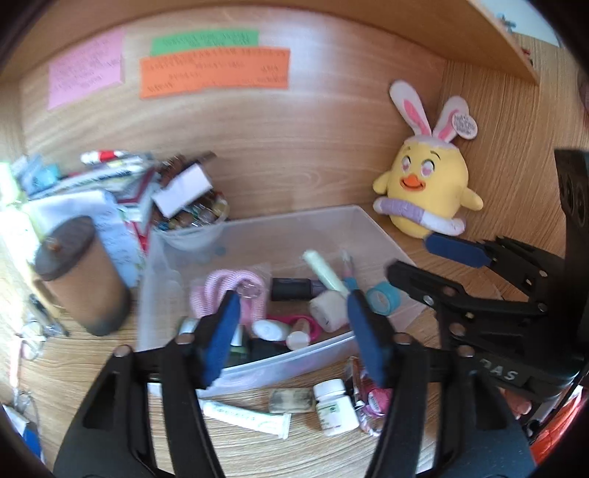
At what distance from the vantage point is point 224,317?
9.2 centimetres

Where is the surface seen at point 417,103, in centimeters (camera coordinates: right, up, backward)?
(21.0, 22.9, -29.5)

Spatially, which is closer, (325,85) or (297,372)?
(297,372)

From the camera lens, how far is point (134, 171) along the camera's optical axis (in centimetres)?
18.9

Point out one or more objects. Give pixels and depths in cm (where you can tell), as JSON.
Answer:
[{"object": "white tube", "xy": [247, 416], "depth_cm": 13.9}, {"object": "pink cord", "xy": [211, 289]}, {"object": "clear plastic bin", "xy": [258, 228]}, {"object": "white pill bottle", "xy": [335, 405], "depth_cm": 14.1}, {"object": "brown lidded canister", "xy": [81, 272]}]

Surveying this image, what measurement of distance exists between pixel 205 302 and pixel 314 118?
297mm

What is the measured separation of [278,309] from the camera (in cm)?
24.1

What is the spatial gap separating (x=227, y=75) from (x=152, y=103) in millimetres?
110

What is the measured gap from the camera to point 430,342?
212 mm

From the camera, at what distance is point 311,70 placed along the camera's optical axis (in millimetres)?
264

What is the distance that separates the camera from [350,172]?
39.7 cm

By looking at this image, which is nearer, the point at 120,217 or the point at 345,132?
the point at 120,217

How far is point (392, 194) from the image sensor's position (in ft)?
1.184

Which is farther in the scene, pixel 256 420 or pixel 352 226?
pixel 352 226

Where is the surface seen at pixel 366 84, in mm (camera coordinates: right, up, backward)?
(118, 251, -295)

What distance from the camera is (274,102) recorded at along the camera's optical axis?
28.2 cm

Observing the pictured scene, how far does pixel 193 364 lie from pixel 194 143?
0.993 feet

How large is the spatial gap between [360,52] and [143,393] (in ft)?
1.419
